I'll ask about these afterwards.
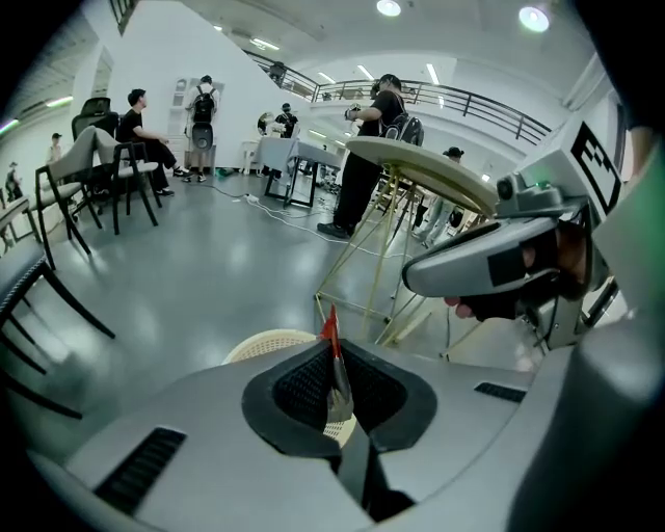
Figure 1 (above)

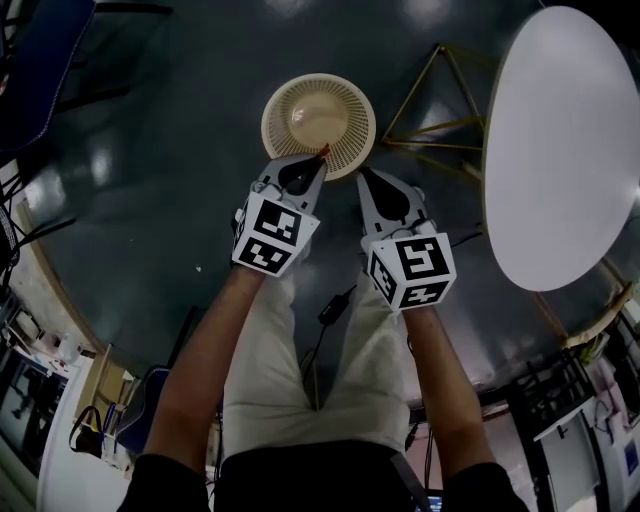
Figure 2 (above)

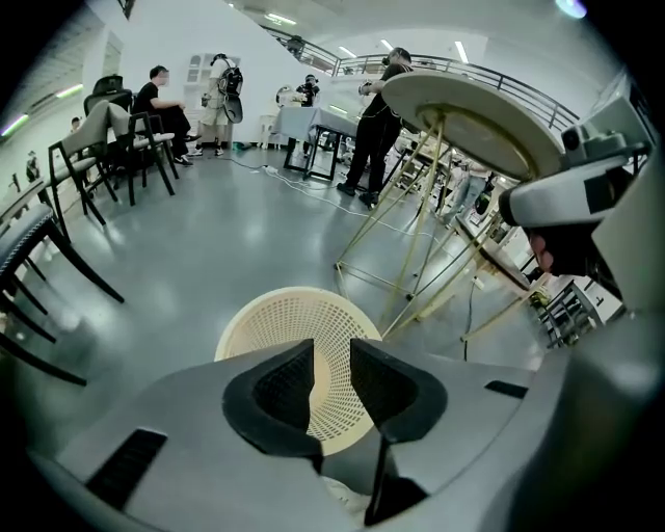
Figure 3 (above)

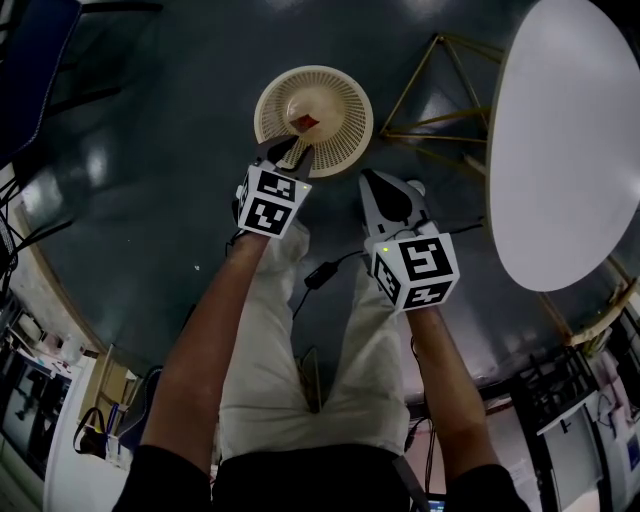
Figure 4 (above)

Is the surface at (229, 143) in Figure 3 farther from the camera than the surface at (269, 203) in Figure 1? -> Yep.
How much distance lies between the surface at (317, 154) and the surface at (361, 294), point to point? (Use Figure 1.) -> 5.2 feet.
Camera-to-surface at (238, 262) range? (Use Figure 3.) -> 2.2 feet.
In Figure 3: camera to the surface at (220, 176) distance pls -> 4.4 feet.
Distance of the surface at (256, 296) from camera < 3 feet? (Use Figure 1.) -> Yep.
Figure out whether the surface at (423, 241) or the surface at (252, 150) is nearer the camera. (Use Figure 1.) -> The surface at (423, 241).
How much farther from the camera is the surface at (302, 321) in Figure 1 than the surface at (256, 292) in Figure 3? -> 0.4 feet.
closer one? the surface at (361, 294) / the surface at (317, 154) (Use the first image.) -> The surface at (361, 294).
